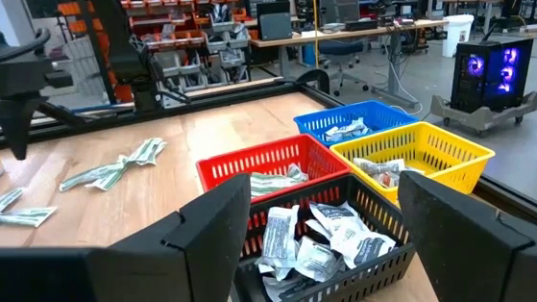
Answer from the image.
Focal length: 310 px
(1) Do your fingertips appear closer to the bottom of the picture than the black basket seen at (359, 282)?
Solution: no
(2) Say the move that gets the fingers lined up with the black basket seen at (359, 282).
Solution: 4.1 centimetres to the right, then 13.7 centimetres down
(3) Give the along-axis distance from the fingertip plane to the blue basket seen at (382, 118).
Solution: 38.3 centimetres
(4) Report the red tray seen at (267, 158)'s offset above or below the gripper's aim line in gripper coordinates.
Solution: 12.0 centimetres down
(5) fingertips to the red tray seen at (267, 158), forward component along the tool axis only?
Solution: 27.5 centimetres
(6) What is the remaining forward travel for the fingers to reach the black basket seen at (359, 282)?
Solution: 8.8 centimetres
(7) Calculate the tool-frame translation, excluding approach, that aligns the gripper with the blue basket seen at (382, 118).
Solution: 13.3 centimetres to the right, then 10.1 centimetres down
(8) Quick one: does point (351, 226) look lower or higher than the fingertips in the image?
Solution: lower
